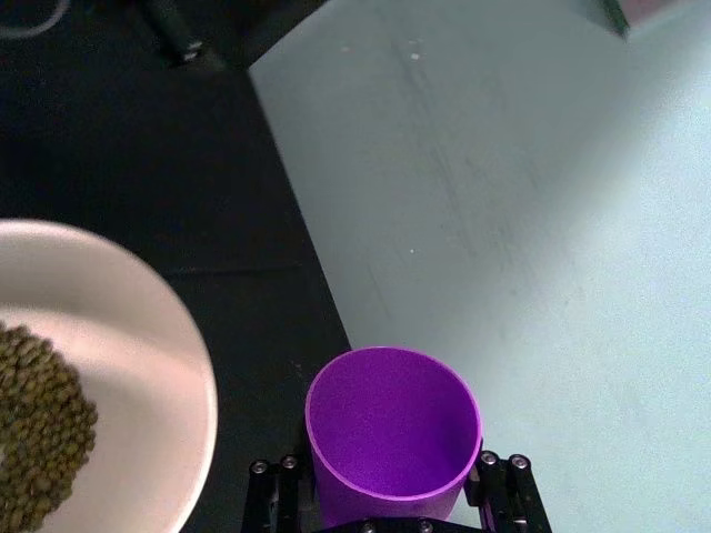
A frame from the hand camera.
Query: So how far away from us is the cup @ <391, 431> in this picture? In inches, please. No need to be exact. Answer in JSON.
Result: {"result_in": 7}
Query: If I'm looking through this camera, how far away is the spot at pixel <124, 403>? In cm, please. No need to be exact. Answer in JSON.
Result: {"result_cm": 21}
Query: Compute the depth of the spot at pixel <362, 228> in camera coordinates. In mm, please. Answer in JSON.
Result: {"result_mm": 822}
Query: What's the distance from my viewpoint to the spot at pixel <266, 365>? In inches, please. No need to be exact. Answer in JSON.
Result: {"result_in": 15}
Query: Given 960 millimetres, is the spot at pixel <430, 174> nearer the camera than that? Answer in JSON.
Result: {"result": true}
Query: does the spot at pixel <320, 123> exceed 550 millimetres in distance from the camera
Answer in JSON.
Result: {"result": true}
